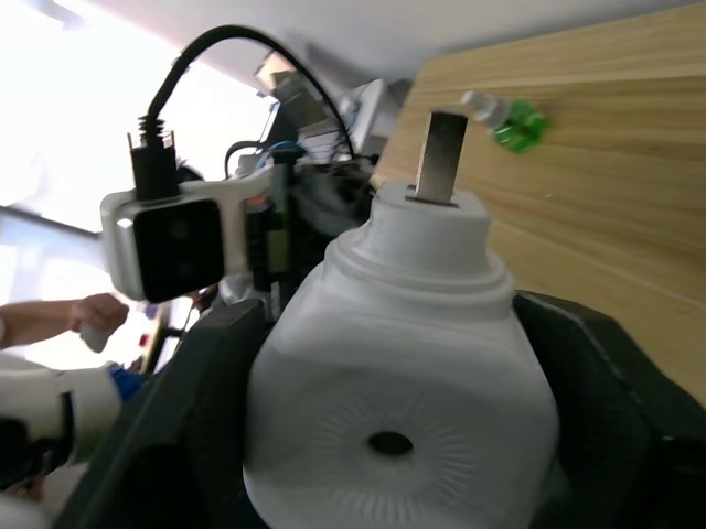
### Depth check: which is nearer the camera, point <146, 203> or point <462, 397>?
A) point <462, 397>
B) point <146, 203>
A)

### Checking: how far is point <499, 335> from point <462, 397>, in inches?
0.5 inches

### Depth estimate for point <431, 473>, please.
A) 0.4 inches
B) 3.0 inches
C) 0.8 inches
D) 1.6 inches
B)

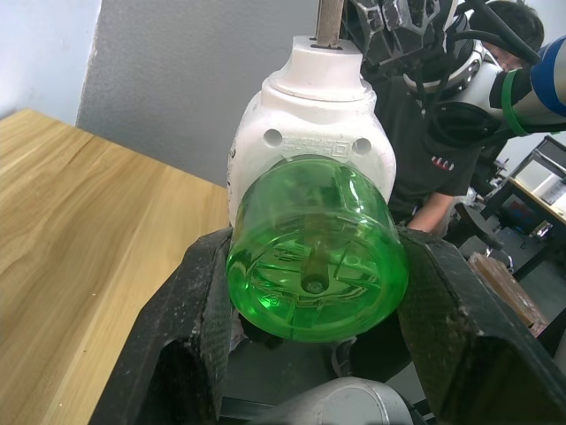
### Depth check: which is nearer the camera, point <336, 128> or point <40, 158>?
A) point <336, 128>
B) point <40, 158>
A)

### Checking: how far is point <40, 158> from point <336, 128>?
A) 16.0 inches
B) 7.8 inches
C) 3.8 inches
A)

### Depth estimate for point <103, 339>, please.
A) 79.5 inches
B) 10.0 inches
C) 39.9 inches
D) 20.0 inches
B)

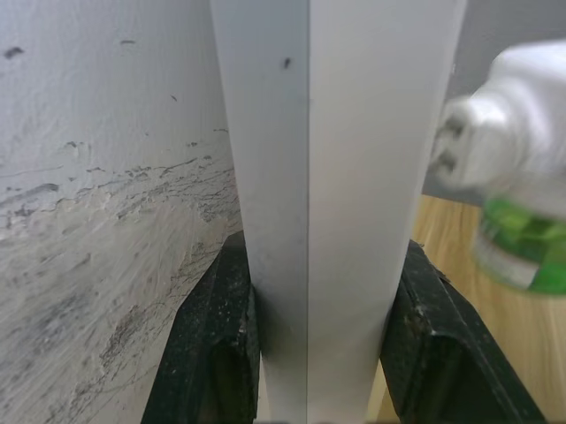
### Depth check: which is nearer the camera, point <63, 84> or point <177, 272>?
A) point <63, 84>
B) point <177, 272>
A)

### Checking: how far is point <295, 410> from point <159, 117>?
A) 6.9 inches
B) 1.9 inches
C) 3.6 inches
C)

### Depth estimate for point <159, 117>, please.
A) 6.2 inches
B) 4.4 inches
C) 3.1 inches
B)

